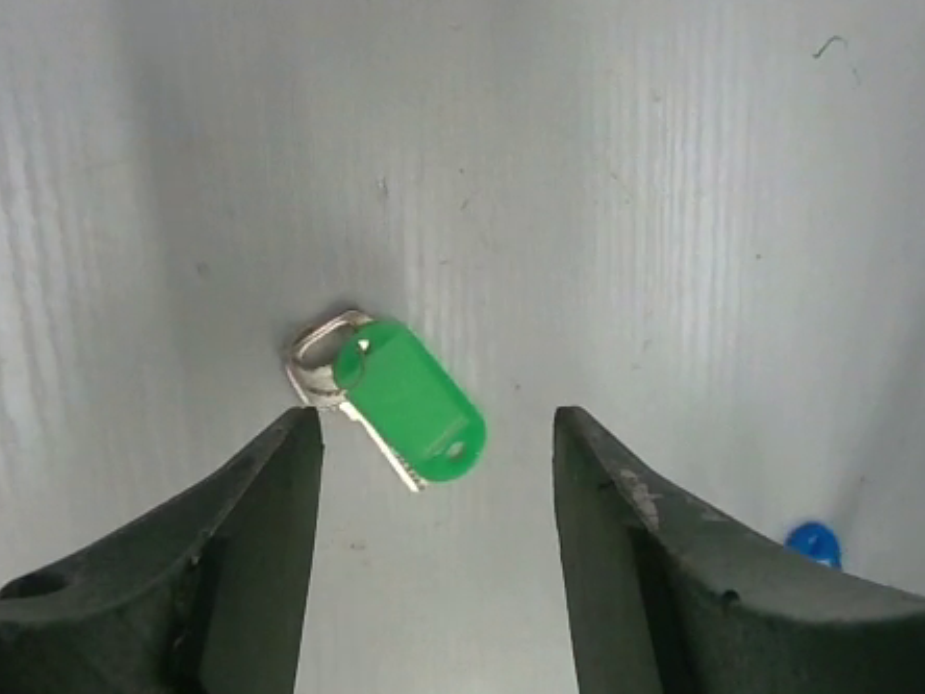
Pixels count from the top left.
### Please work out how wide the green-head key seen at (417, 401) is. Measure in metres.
Approximately 0.024 metres

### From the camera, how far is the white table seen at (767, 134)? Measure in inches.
Approximately 8.3 inches

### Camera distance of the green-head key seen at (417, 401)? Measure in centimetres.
Approximately 19.5 centimetres

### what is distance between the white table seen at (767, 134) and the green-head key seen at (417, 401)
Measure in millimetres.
Approximately 114 millimetres

